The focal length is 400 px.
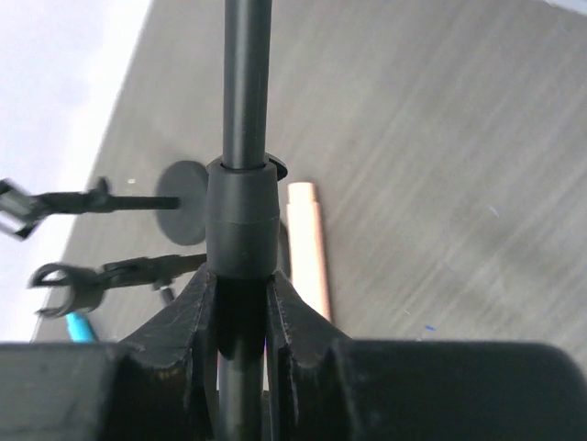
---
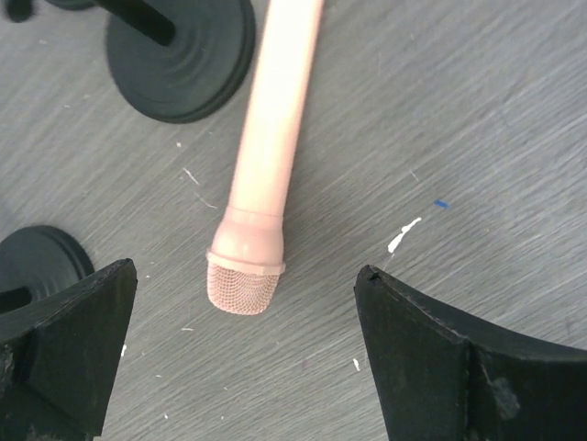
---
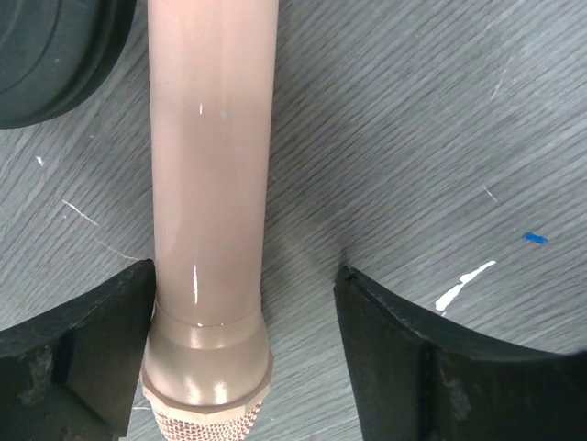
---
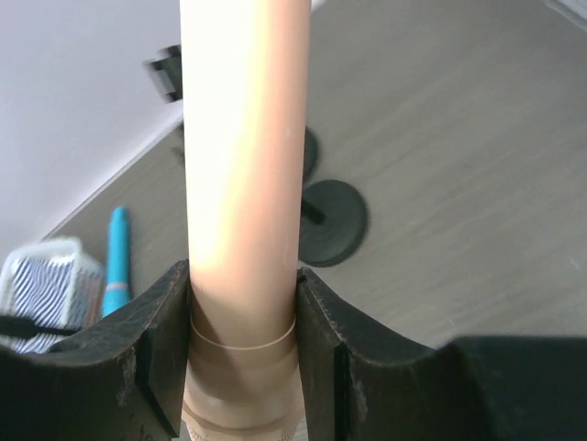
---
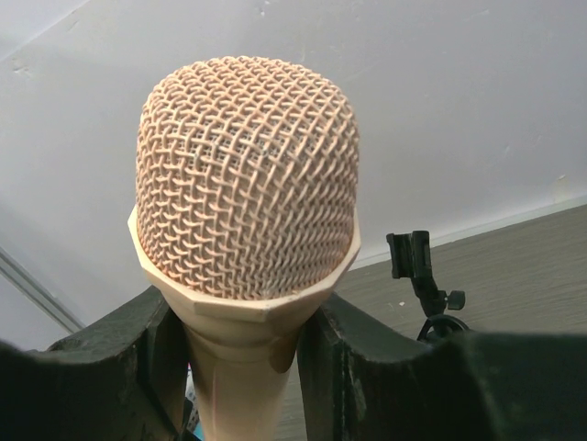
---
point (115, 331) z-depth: 3.2 inches.
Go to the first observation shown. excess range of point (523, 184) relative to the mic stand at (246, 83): 8.7 inches.
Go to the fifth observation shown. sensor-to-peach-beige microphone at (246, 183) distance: 2.5 inches.
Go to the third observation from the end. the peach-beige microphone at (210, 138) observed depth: 3.9 inches.
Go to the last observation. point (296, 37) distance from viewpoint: 21.8 inches.
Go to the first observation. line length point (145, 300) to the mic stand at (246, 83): 21.5 inches.
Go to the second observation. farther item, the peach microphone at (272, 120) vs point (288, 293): Point (288, 293).
